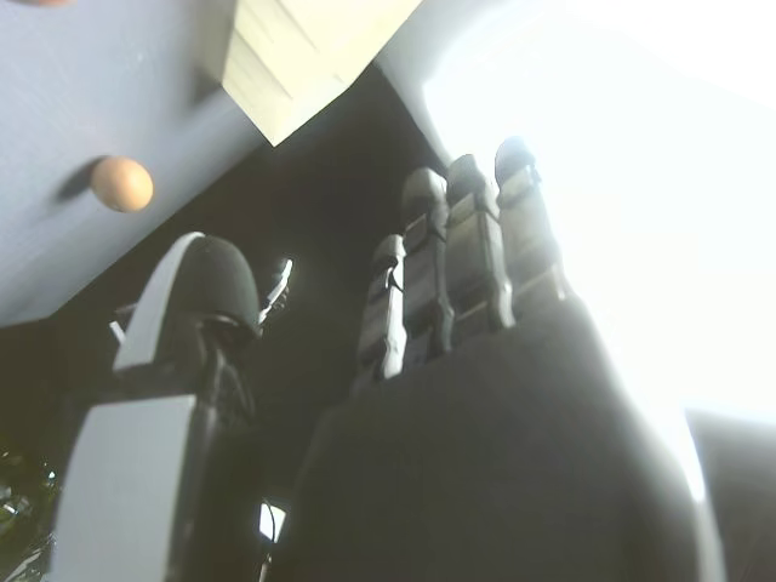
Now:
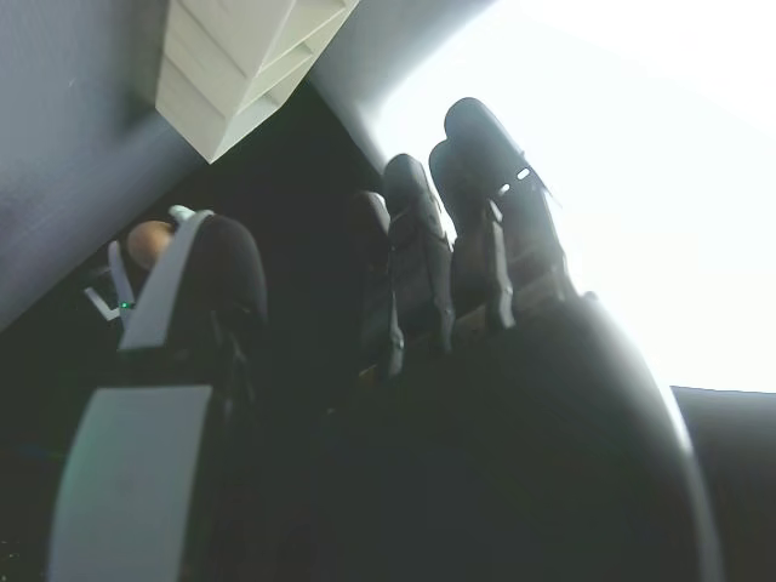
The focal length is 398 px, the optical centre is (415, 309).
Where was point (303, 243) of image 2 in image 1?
[358, 230]
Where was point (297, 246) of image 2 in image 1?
[352, 233]
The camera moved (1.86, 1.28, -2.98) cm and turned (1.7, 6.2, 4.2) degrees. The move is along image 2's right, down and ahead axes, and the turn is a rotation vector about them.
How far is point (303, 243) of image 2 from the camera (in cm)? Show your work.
Match in image 1: (358, 230)
Lens distortion: small
Without the rotation = (358, 230) rotated by (-1.7, -6.2, -4.2) degrees = (308, 247)
Shift in x = 308 - 303 = 5 px, too small to triangulate
Depth by eye: about 80.9 cm
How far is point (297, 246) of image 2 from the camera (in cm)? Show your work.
Match in image 1: (352, 233)
Lens distortion: small
Without the rotation = (352, 233) rotated by (-1.7, -6.2, -4.2) degrees = (302, 250)
Shift in x = 302 - 297 = 5 px, too small to triangulate
Depth by eye: about 80.9 cm
